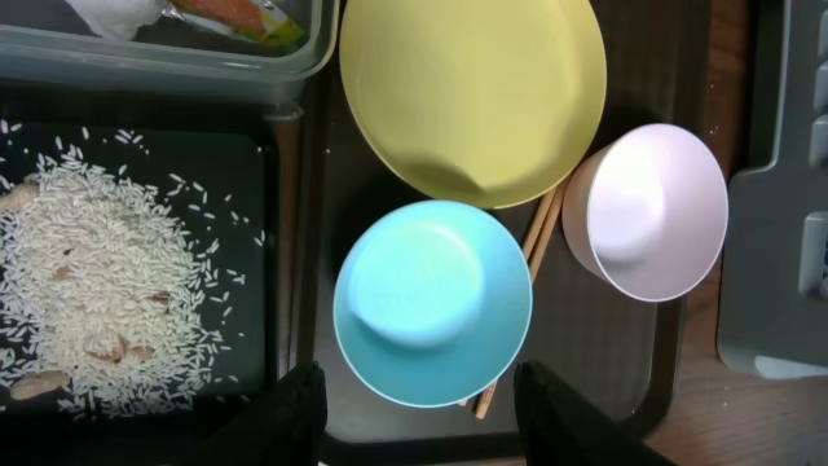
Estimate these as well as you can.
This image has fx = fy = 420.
Input: How far are the pincers' tips from the light blue bowl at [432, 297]? (Unit: inches) A rough figure will do.
Output: 8
Input: Does the end effector need a leftward or rightward shift to align with the black tray at [604, 337]?
Output: right
Input: Along the approach axis only, how far from the fingertips to the black tray at [604, 337]? (Unit: inches) A rough figure will do.
Output: 7
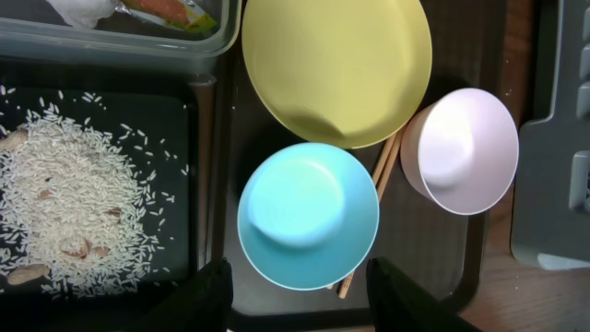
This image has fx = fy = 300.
Input: How far are the pincers' tips from the light blue bowl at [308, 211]? (Unit: inches) A rough figure will do.
Output: 8
Input: Does the end effector need a leftward or rightward shift to align with the black tray at [430, 240]?
Output: right
Input: Along the approach axis only, how far from the fingertips to the black tray at [430, 240]? (Unit: inches) A rough figure will do.
Output: 7
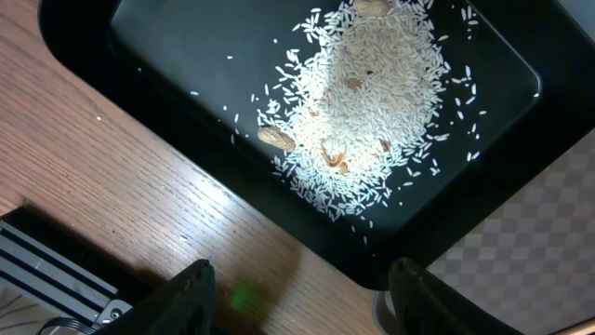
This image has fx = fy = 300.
Input: How far are the pincers' tips from the black tray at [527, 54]? (Unit: inches) A rough figure will do.
Output: 8
